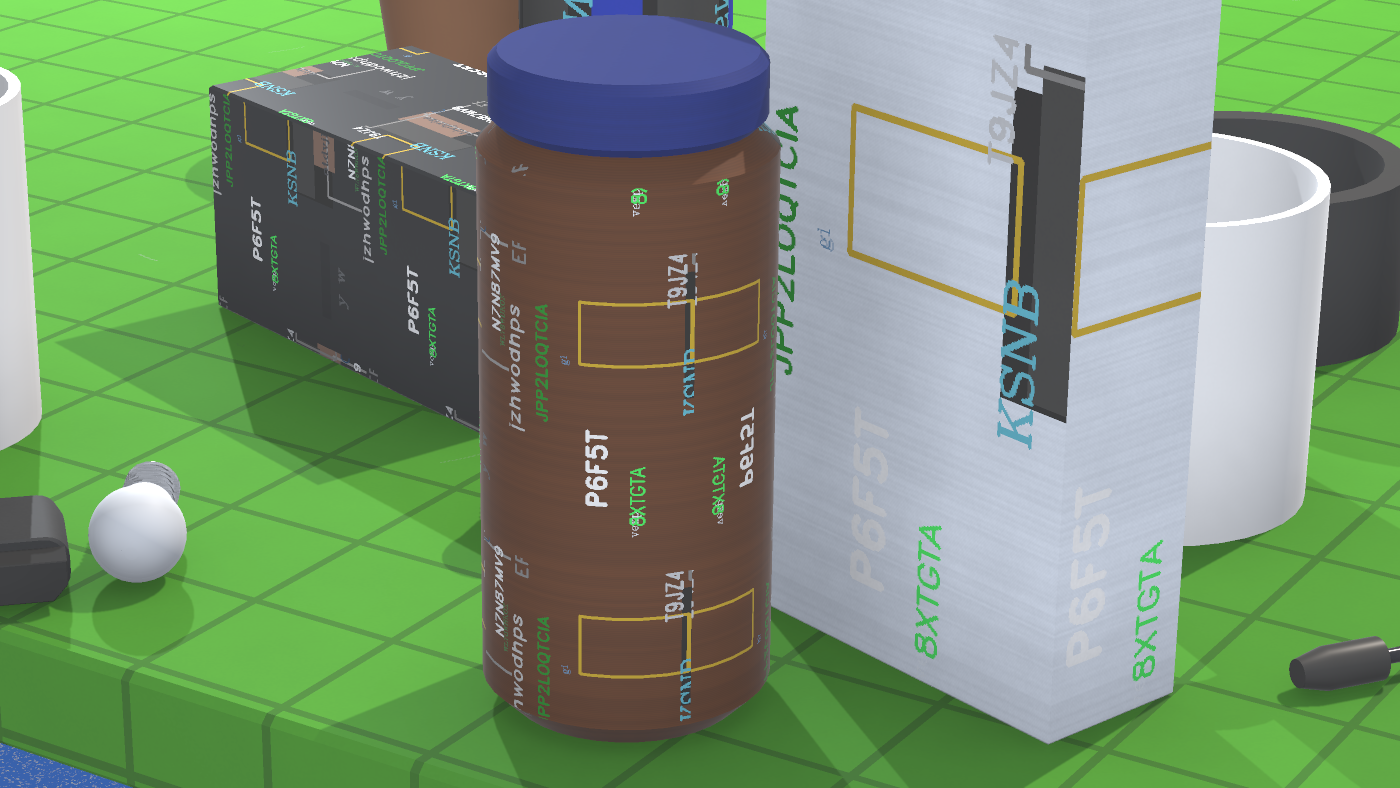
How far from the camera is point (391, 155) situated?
876 millimetres

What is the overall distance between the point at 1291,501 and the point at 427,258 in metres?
0.23

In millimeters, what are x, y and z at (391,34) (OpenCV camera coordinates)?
(-101, -117, 1080)

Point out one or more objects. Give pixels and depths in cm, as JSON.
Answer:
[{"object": "bulb", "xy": [140, 525], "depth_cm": 76.9}]

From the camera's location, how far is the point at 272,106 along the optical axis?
91.7 centimetres

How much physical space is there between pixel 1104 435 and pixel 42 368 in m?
0.35

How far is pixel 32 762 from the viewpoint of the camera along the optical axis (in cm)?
206.2

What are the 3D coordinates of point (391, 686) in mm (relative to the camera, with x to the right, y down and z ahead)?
(-68, 65, 732)

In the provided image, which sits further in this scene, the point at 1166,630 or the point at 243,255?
the point at 243,255

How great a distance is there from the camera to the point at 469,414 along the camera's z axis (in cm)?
87.2

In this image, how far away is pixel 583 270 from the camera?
66.4 cm

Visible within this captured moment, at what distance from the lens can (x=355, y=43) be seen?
1230 mm

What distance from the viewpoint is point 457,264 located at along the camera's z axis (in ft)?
2.82

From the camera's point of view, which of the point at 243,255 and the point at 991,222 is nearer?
the point at 991,222

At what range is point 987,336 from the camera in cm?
69.4

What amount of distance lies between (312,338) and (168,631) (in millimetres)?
181

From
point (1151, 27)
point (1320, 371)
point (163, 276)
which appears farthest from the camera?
point (163, 276)

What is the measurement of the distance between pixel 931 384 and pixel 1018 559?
4.2cm
